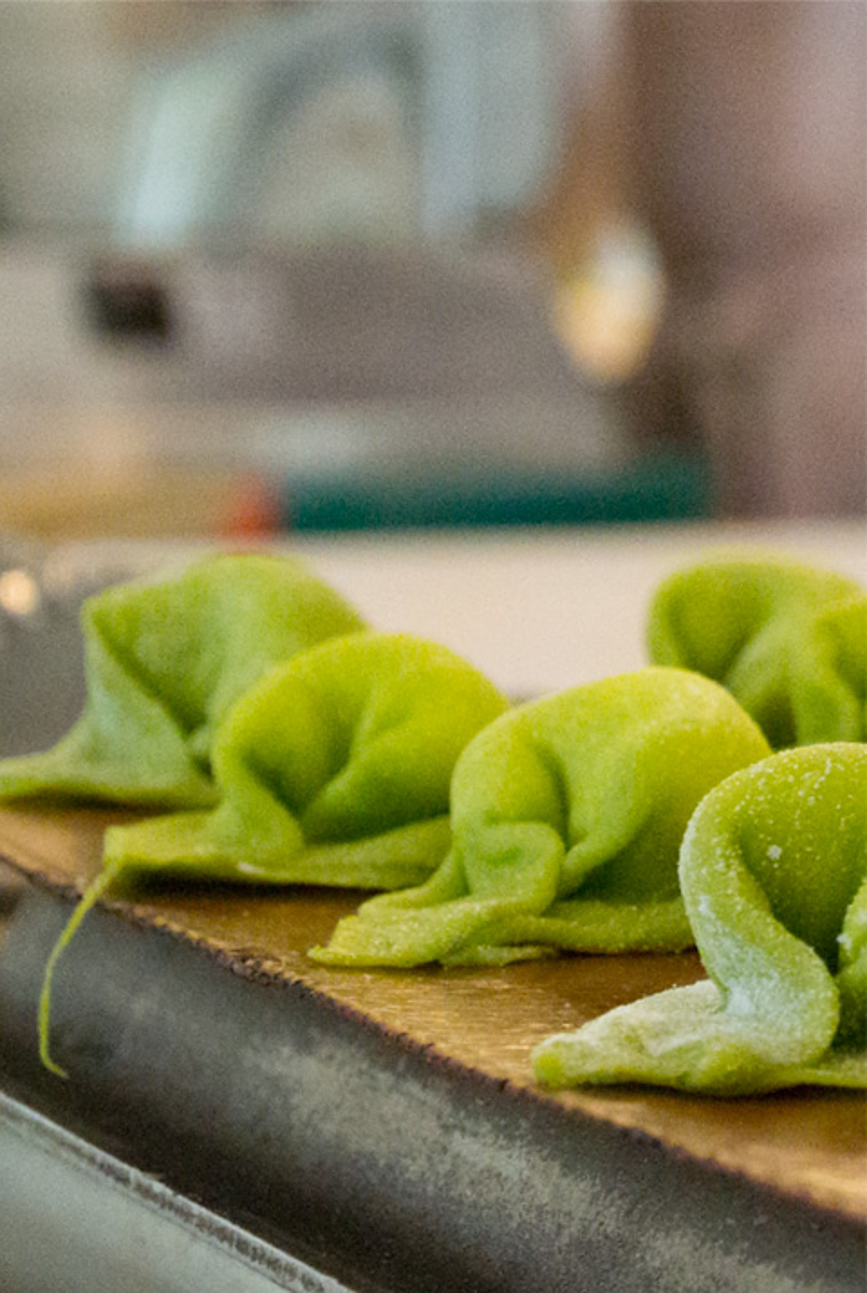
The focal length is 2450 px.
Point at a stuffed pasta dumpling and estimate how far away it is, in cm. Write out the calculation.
Pixel: (318, 777)
Edge pixels: (44, 983), (481, 676)
Apparent size = √((481 − 44)² + (983 − 676)²) = 534 px
Physical size ≈ 5.5 cm
Distance from the camera = focal length × physical size / apparent size = 2450 × 5.5 / 534 = 25.2 cm
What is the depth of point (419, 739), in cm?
24.8
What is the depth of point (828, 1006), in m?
0.20
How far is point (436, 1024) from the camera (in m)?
0.21
